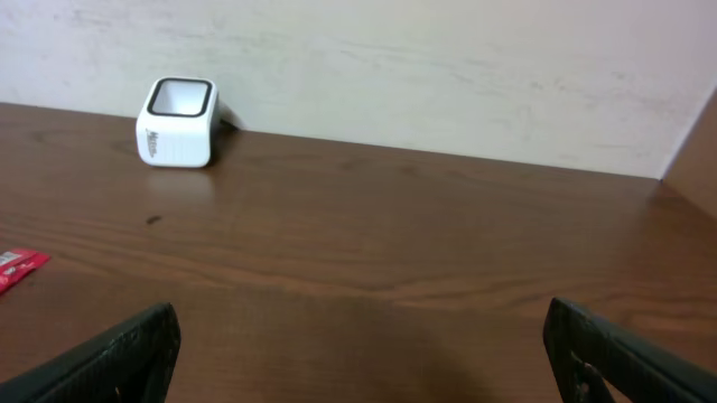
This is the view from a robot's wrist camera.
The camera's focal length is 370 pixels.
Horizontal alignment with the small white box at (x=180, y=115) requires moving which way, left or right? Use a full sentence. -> Relative to the end effector, the small white box at (x=180, y=115) falls on the left.
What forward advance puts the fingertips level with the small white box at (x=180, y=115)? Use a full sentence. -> To be level with the small white box at (x=180, y=115), the gripper must still advance 38.7 cm.
